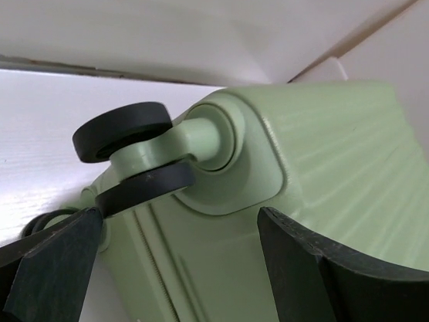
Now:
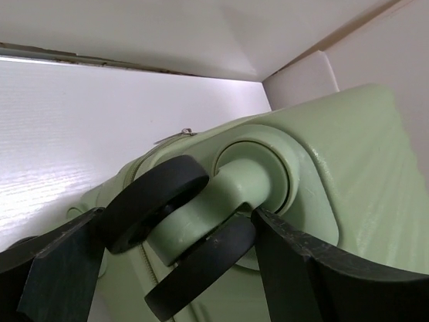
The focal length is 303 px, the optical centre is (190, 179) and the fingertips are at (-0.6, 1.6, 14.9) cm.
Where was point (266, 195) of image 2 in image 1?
[215, 151]
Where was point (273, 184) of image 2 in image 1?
[222, 141]
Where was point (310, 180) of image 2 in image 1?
[256, 138]
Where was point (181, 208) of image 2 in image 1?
[140, 142]
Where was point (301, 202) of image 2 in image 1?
[248, 156]
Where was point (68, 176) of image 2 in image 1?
[83, 166]
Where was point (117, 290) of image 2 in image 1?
[122, 261]
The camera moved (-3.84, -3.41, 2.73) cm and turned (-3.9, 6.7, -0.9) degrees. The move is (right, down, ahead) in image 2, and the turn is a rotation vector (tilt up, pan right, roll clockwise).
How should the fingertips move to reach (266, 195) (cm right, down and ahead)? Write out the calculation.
Match in image 1: (215, 151)
Lens distortion: small
Without the rotation = (215, 151) rotated by (3.9, -6.7, 0.9) degrees = (180, 130)
Parallax in x = 180 − 266 = -86 px
Pixels from centre = 180 − 190 = -10 px
Depth = (focal length × move right − pixels from centre × move ahead) / parallax = (303 × (-3.84) − (-10) × 2.73) / (-86) = (-1163.52 − (-27.3)) / (-86) = -1136.22 / (-86) = 13.2 cm
Right of the camera = (x − centre x) × depth / focal length = (266 − 190) × 13.2 / 303 = 3.3 cm
Down from the camera = (y − centre y) × depth / focal length = (195 − 179) × 13.2 / 303 = 0.7 cm
Offset = (right, down, depth) − fingertips = (3.3, 0.7, 13.2) − (-0.6, 1.6, 14.9) = (3.9, -0.9, -1.7) cm
Between the fingers? no
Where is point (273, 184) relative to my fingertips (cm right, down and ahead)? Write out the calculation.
Match in image 1: (222, 141)
Lens distortion: small
Without the rotation = (222, 141) rotated by (3.9, -6.7, 0.9) degrees = (187, 120)
Parallax in x = 187 − 273 = -86 px
Pixels from centre = 187 − 190 = -3 px
Depth = (focal length × move right − pixels from centre × move ahead) / parallax = (303 × (-3.84) − (-3) × 2.73) / (-86) = (-1163.52 − (-8.19)) / (-86) = -1155.33 / (-86) = 13.4 cm
Right of the camera = (x − centre x) × depth / focal length = (273 − 190) × 13.4 / 303 = 3.7 cm
Down from the camera = (y − centre y) × depth / focal length = (184 − 179) × 13.4 / 303 = 0.2 cm
Offset = (right, down, depth) − fingertips = (3.7, 0.2, 13.4) − (-0.6, 1.6, 14.9) = (4.3, -1.4, -1.5) cm
Between the fingers? no
